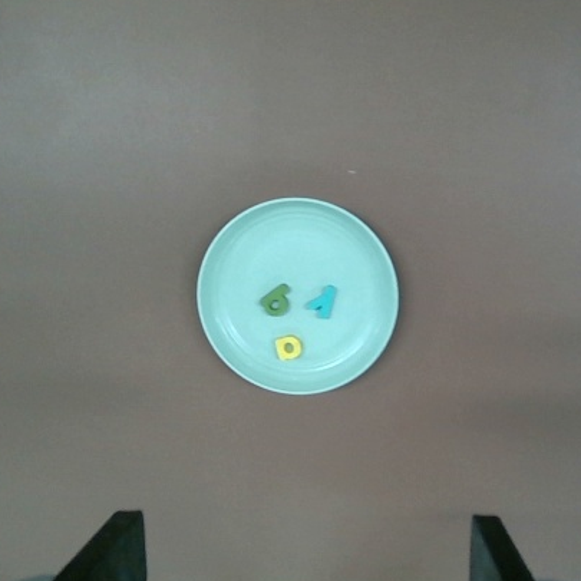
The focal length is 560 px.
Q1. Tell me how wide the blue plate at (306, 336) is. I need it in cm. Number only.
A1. 19.9

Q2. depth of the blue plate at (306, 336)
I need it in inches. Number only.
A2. 22.8

